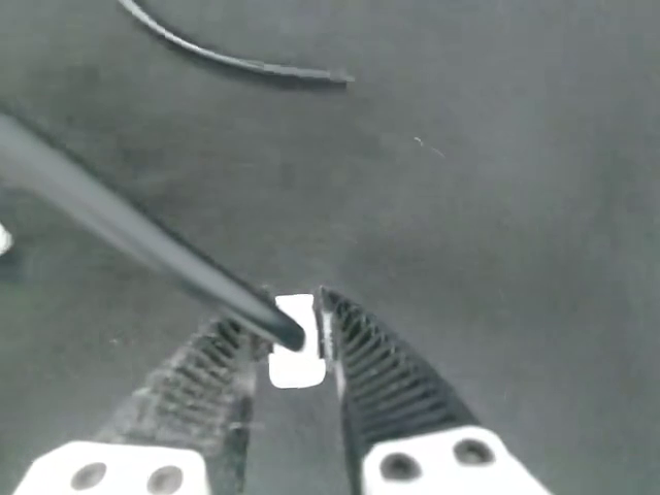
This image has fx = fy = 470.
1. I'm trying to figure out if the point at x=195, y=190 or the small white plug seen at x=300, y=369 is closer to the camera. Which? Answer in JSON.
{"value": "small white plug seen at x=300, y=369"}
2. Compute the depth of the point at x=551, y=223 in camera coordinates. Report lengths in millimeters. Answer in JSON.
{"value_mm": 177}
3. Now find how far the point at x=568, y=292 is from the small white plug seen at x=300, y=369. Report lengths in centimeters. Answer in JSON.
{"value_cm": 12.0}
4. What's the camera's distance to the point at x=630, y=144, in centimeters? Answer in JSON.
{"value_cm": 17.3}
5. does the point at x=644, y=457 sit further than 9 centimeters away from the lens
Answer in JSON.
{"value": true}
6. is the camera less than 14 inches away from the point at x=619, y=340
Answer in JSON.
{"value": true}
